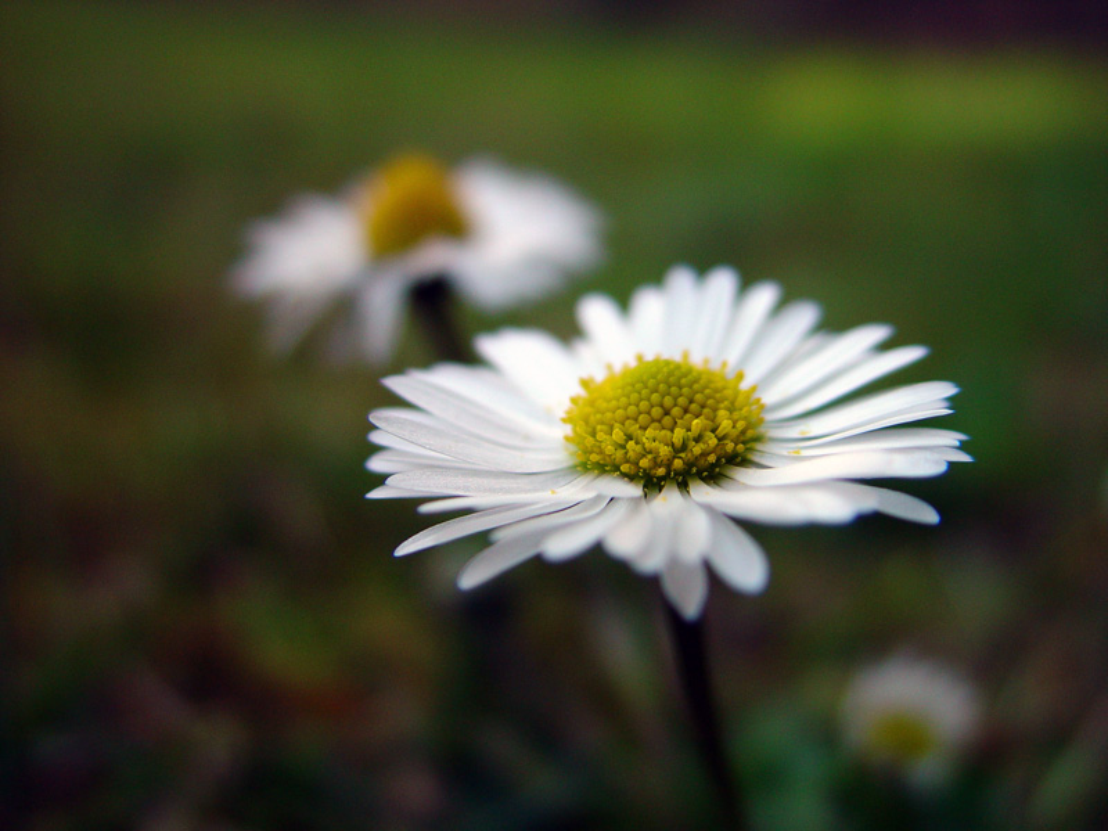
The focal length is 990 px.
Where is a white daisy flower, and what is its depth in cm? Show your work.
Location: (662, 434)
Endpoints: (367, 463), (949, 409)
Span in the image = √((949 - 367)² + (463 - 409)²) = 584 px
Physical span ≈ 2.5 cm
Depth = focal length · physical span / span in the image = 990 · 2.5 / 584 = 4.2 cm
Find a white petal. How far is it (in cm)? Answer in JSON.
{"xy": [845, 467], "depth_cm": 3.5}
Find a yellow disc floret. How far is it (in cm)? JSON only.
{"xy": [664, 421], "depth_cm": 4.2}
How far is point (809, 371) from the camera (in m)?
0.044
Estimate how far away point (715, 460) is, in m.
0.041
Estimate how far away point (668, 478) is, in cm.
4.1
